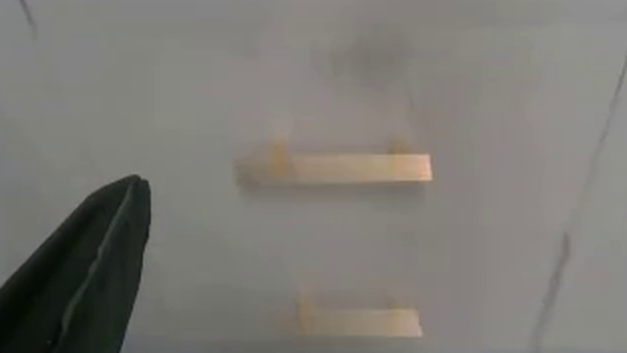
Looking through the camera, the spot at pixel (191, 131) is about 484 millimeters away.
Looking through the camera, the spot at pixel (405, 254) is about 580 millimeters away.
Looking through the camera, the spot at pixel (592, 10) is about 396 millimeters away.
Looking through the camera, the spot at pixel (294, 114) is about 465 millimeters away.
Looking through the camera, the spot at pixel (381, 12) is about 404 millimeters away.
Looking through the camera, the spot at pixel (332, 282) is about 615 millimeters away.
